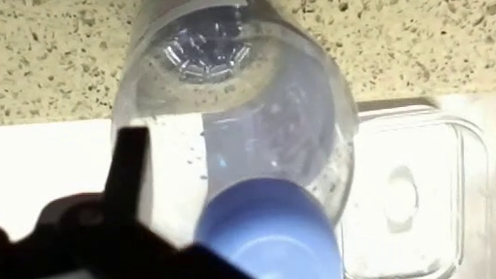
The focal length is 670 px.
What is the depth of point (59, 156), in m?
0.54
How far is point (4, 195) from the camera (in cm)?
54.3
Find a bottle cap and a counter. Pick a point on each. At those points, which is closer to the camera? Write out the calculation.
Bottle cap: pixel (271, 234), depth ≈ 14.0 cm
Counter: pixel (491, 9), depth ≈ 39.2 cm
Compare the depths: 14.0 < 39.2
Answer: bottle cap
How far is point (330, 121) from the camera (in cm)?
22.0
